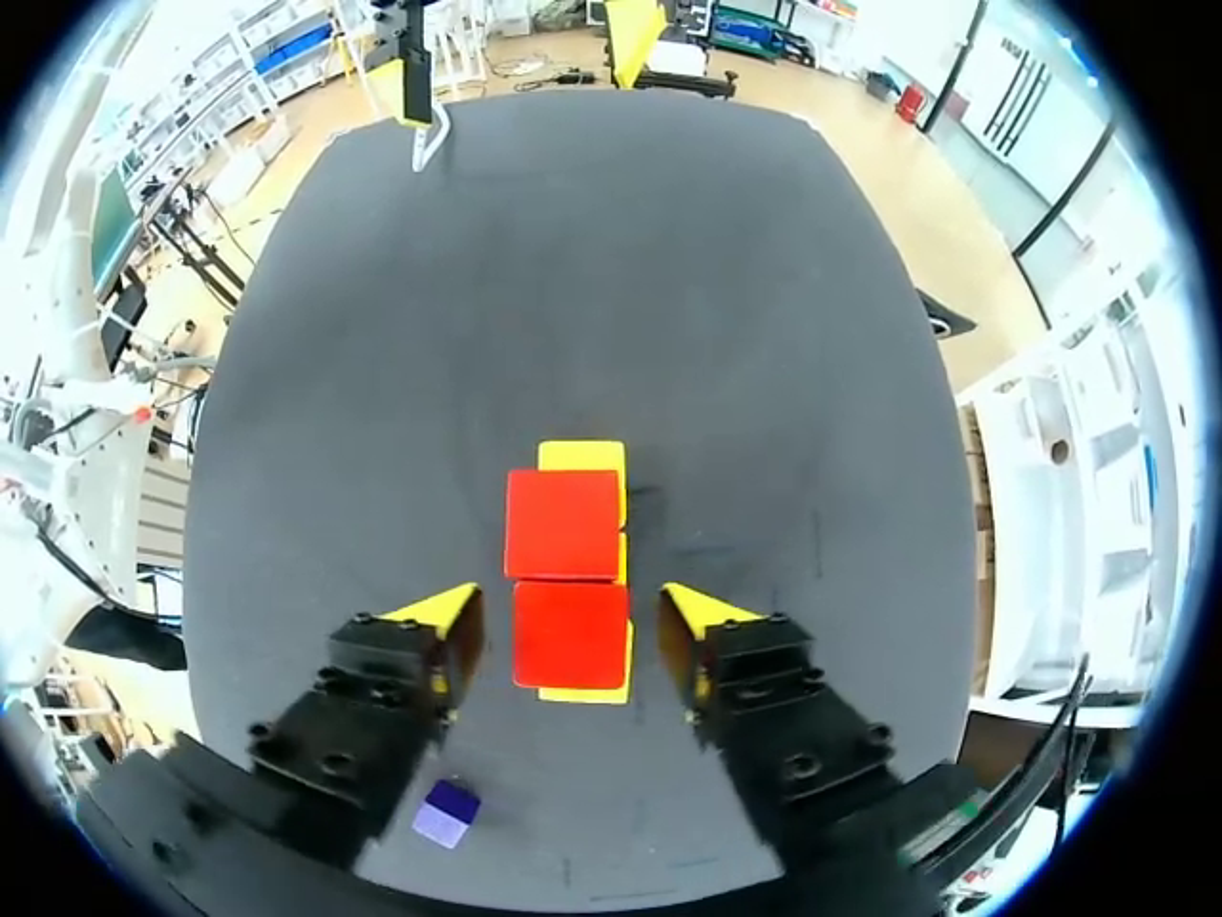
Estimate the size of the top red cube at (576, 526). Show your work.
Physical size ≈ 3.0 cm
Endpoints: (506, 526), (617, 526)
Apparent size = 617 − 506 = 111 px
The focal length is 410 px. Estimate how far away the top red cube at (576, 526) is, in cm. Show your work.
Depth = focal length × physical size ÷ apparent size = 410 × 3.0 ÷ 111 = 11.1 cm
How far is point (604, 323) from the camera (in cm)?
26.0
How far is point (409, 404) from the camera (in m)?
0.245
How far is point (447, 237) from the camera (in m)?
0.287
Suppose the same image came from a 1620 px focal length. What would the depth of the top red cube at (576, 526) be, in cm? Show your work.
Depth = focal length × physical size ÷ apparent size = 1620 × 3.0 ÷ 111 = 43.8 cm
